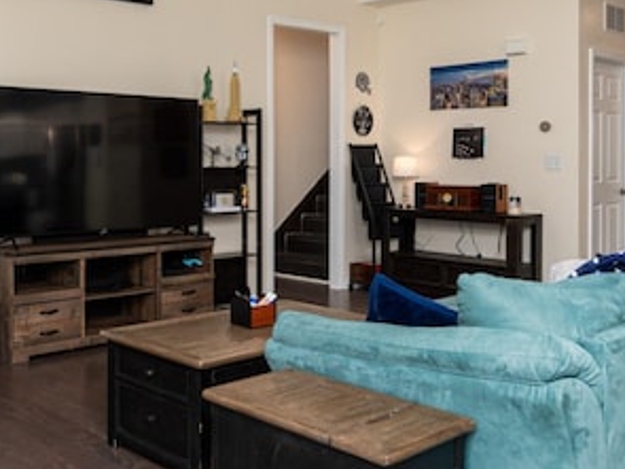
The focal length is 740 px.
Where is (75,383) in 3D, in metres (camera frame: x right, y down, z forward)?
(-1.30, 0.81, 3.99)

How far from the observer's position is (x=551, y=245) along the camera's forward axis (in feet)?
21.4

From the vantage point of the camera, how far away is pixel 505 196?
6.39 metres

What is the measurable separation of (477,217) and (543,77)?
1276 millimetres

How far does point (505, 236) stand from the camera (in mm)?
6690

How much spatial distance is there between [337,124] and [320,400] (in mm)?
5299

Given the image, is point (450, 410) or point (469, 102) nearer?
point (450, 410)

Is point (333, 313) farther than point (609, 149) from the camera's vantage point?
No

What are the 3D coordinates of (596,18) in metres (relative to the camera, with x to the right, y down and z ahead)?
(2.31, -1.81, 6.49)

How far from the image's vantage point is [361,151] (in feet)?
23.5

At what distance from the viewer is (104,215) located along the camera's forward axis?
4.88 meters

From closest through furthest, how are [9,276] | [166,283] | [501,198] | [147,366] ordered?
[147,366] → [9,276] → [166,283] → [501,198]

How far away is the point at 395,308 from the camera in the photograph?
2324mm

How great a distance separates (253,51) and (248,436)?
474 cm

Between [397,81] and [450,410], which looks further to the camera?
[397,81]

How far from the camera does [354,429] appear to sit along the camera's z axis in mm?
1786

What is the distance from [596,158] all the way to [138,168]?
3.94 meters

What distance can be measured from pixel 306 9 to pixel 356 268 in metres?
2.44

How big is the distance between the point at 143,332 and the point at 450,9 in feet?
16.2

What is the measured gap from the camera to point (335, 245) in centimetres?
721

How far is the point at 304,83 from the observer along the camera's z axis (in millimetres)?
7983

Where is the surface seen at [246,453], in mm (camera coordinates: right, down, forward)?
(-175, 551, 1949)

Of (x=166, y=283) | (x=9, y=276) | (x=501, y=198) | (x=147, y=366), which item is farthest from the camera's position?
(x=501, y=198)
